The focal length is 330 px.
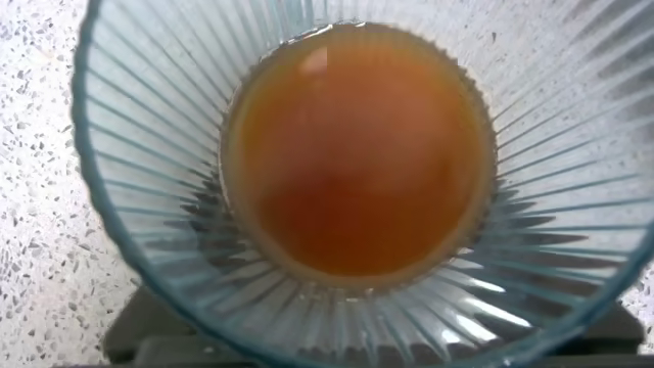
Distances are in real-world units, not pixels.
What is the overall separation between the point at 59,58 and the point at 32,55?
0.015 metres

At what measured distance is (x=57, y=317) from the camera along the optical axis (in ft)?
0.467

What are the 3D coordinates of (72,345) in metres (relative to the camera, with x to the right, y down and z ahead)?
(-0.106, 0.069, 0.140)

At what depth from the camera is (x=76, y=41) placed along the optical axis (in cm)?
17.3

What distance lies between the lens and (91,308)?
0.143 m

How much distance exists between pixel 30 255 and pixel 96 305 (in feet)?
0.133

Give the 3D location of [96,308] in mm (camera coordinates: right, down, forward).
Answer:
(-98, 55, 142)

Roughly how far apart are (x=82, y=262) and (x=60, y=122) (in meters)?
0.071

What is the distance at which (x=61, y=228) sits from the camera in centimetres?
15.1

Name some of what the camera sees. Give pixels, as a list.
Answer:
- liquid (357, 153)
- cup (133, 184)

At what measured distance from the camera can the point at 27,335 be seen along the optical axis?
141mm

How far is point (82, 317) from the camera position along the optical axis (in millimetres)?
142

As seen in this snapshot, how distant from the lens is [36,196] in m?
0.155

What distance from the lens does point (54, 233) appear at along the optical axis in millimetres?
150
